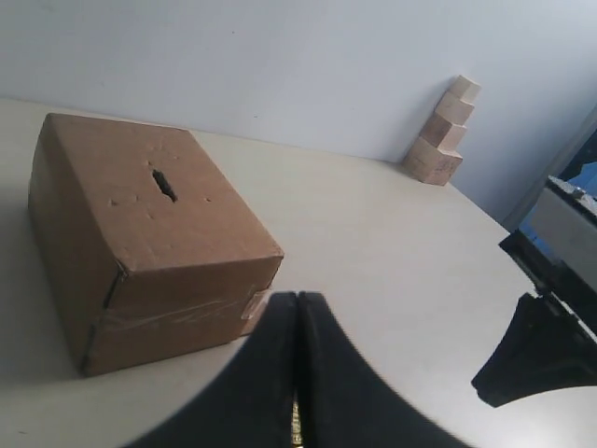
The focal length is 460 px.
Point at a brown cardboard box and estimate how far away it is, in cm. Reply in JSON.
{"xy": [159, 257], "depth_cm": 29.7}
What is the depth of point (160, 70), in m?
0.65
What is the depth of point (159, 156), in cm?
40.5
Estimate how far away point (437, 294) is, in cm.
63.6
